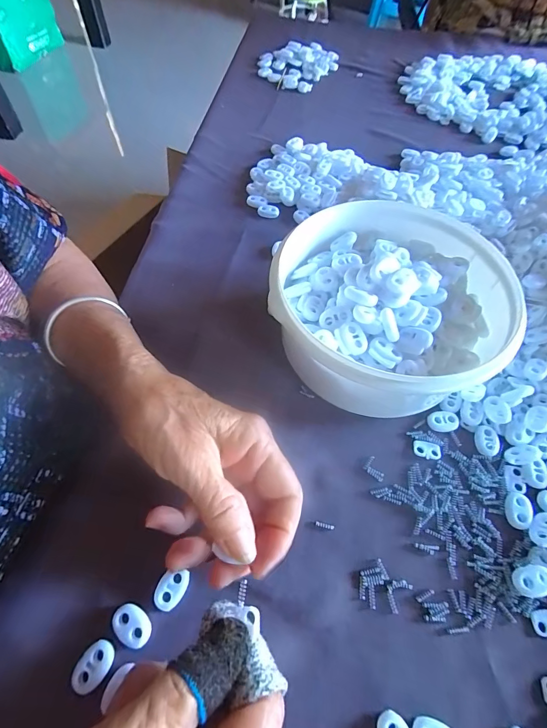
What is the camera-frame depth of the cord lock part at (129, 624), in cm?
19.3
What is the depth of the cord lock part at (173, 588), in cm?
20.5
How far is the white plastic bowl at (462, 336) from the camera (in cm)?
26.5
